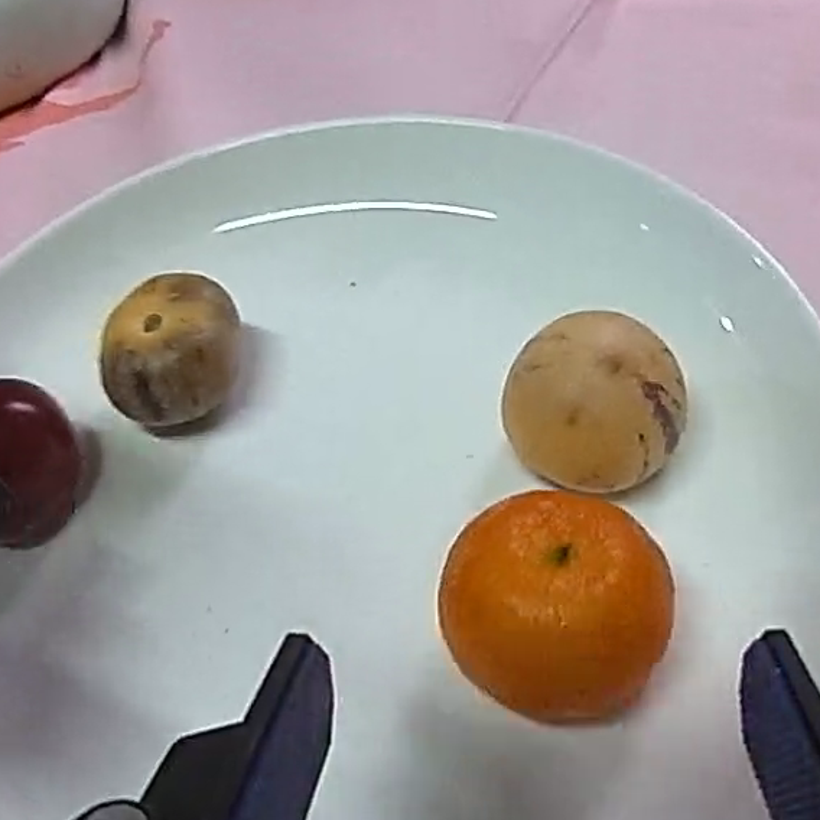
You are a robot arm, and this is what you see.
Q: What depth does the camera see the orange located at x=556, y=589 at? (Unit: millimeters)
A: About 153 mm.
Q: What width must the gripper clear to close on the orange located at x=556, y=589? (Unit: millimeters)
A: About 43 mm.
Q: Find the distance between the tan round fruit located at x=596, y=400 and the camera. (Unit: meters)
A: About 0.184 m.
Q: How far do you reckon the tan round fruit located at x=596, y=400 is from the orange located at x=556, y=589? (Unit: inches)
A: About 1.8 in.
